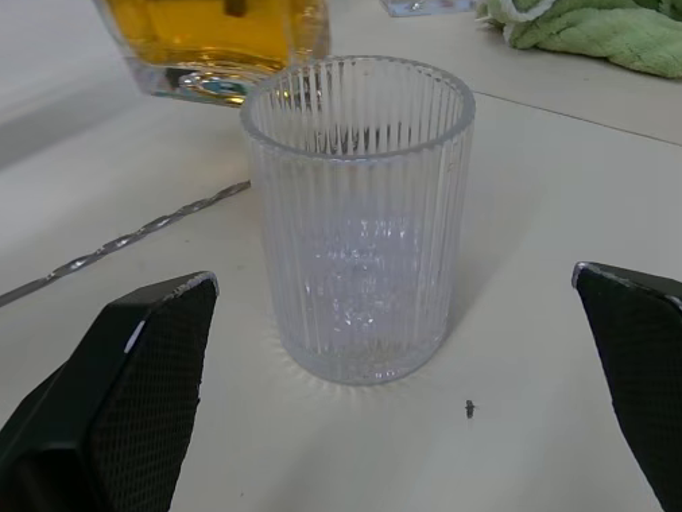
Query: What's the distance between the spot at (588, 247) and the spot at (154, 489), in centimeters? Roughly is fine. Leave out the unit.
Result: 22
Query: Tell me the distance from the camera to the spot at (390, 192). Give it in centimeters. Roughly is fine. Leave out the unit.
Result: 14
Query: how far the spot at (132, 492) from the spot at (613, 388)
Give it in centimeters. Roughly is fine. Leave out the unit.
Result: 8
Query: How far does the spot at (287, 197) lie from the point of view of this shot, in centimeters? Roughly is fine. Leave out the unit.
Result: 14
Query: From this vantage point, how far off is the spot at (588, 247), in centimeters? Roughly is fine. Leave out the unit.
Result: 23
